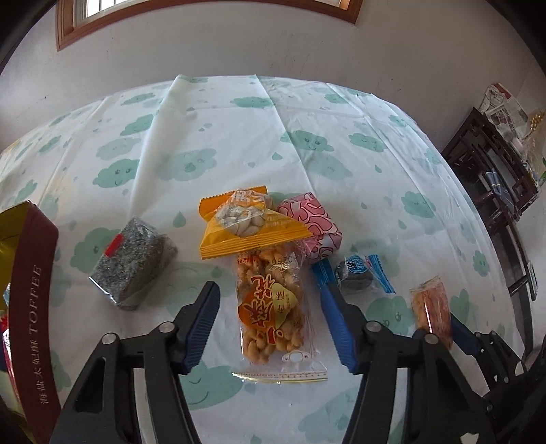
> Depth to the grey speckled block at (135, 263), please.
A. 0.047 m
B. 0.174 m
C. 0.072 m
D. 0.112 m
D
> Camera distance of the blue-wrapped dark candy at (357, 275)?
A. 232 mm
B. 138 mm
B
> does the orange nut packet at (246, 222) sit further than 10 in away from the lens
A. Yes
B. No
B
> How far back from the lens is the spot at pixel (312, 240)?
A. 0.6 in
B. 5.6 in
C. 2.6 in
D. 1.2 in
B
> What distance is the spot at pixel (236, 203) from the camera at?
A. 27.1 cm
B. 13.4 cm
B
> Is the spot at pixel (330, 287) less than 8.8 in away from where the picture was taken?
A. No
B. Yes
B
